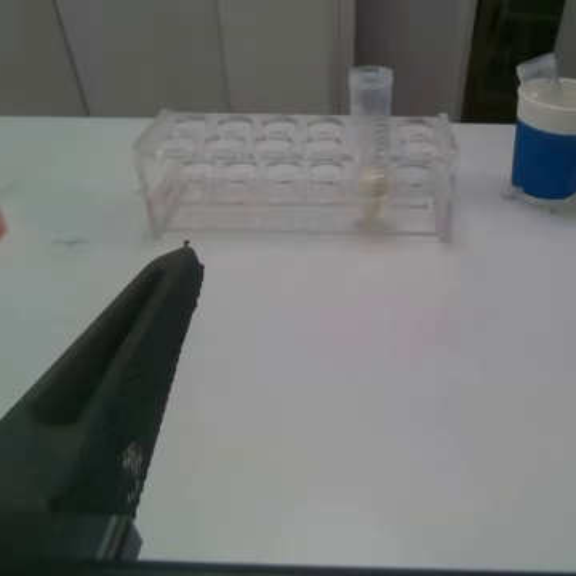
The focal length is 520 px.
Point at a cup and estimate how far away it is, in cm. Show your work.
Location: (562, 112)
Edges: (559, 202), (569, 79)
Span in pixels = sqrt((569 - 559)^2 + (202 - 79)^2) = 123 px
Actual span: about 10.3 cm
Distance = focal length * actual span / span in pixels = 520 * 10.3 / 123 = 43.5 cm
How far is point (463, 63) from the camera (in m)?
1.165
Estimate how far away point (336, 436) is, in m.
0.274
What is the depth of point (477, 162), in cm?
52.4
